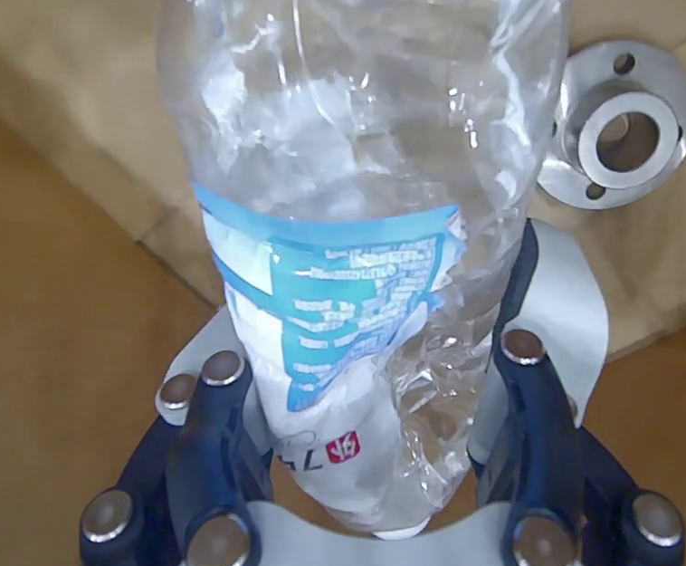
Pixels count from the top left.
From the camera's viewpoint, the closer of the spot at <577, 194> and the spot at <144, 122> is the spot at <577, 194>.
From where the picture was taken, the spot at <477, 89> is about 6 cm away.
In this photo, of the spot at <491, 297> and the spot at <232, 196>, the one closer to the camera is the spot at <232, 196>.
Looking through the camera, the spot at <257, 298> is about 8 cm away.
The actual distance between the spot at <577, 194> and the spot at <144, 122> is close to 16 cm.
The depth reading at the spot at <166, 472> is 8 cm.
